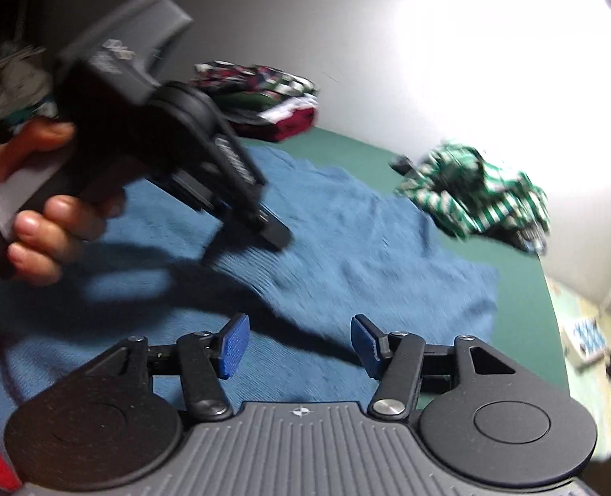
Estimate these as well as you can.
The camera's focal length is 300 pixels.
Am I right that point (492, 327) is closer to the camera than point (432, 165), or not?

yes

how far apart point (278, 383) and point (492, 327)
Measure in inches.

8.8 inches

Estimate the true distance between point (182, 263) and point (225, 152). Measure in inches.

5.9 inches

